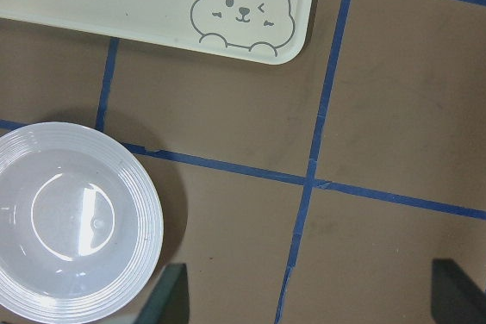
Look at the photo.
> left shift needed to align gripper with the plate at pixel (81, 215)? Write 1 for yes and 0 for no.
1
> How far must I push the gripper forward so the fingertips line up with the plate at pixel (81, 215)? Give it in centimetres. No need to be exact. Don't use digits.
twenty-nine centimetres
